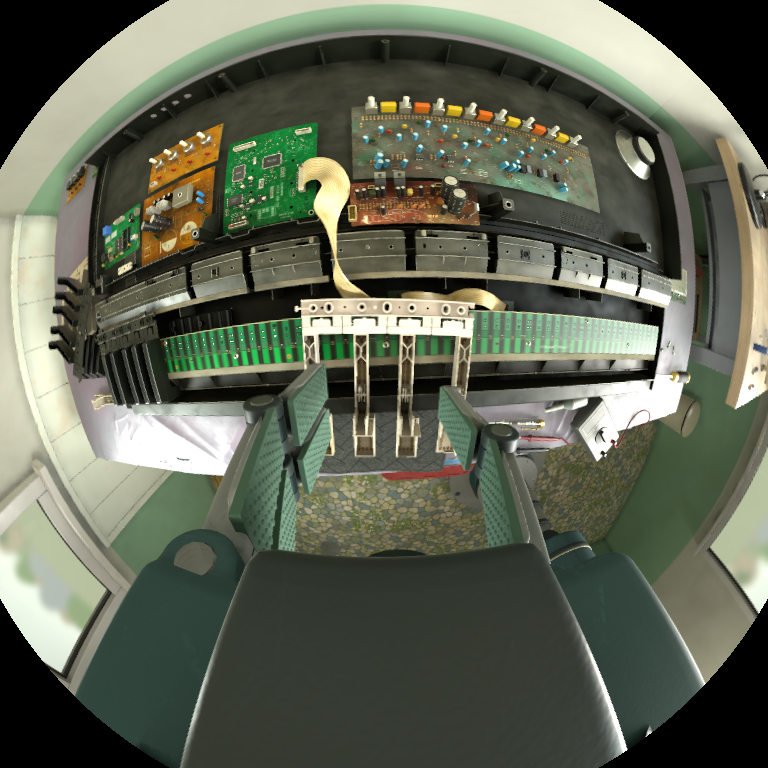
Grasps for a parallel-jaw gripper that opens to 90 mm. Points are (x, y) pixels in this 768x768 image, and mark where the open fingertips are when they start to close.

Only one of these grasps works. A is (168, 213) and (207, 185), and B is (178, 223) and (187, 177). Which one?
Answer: B

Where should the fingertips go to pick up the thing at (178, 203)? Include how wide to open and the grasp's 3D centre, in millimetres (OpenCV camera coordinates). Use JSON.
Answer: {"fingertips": [[184, 223], [186, 175]], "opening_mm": 70, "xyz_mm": [-239, -223, 198]}

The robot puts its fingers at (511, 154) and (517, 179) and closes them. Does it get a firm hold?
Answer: Yes

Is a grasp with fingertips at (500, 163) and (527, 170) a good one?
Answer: No

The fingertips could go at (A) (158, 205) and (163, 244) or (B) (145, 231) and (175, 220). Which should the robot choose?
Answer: B

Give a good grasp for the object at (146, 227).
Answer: [[145, 237], [176, 211]]

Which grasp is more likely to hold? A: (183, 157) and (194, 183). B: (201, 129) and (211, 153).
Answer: B

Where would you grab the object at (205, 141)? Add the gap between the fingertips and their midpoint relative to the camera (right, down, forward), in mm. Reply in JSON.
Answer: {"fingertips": [[197, 151], [217, 129]], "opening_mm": 37, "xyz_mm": [-217, -300, 172]}

